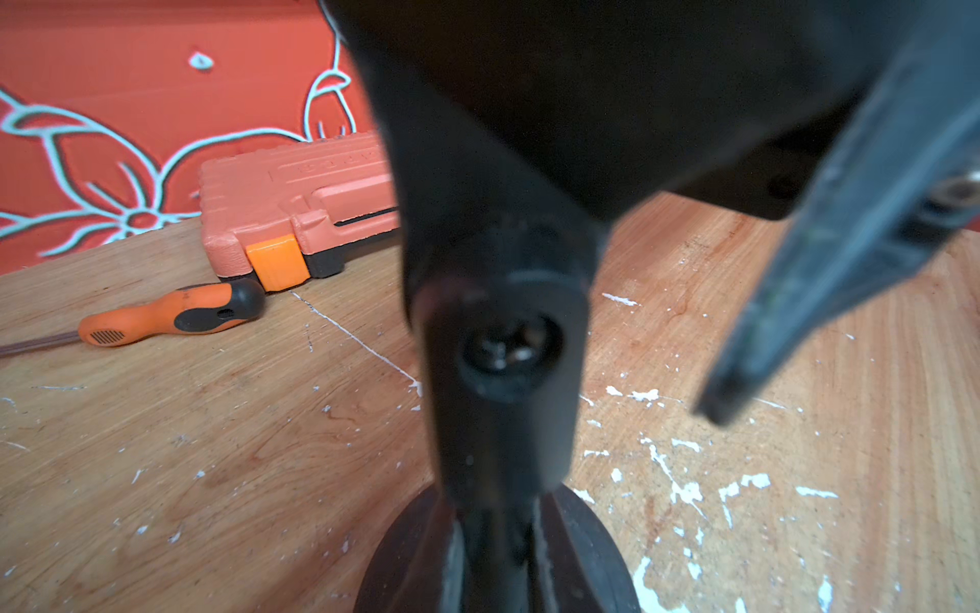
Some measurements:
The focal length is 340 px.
Forward gap along the gripper's axis between gripper tips and the orange screwdriver at column 199, row 309? I need it in centimetres. Roughly is fine.
=> 15
Please say if the orange screwdriver at column 199, row 309 is on the left or right of the tool.
=> left
So how far away from us is the orange tool case at column 294, row 203 in this picture? I need it in centimetres. Roughly is fine.
=> 29
